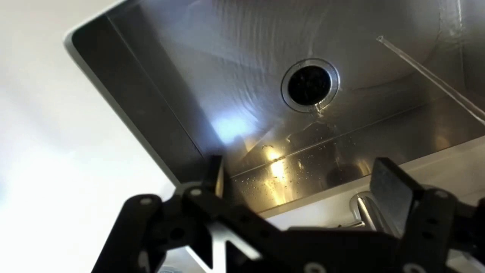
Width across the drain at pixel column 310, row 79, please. Roughly 114 millimeters
